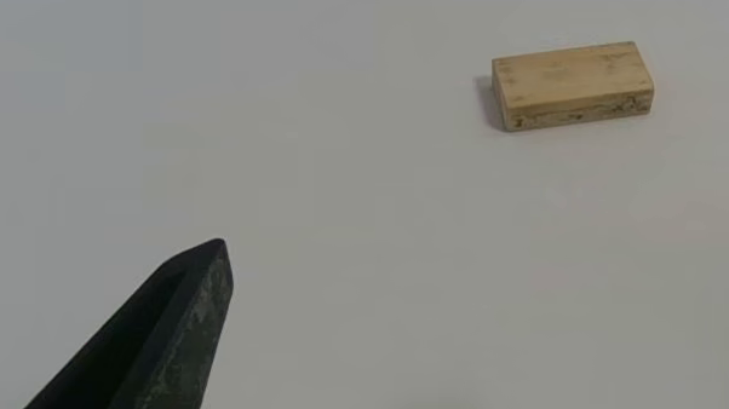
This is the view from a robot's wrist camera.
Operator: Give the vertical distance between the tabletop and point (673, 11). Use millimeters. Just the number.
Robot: 0
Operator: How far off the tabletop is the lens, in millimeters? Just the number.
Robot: 222
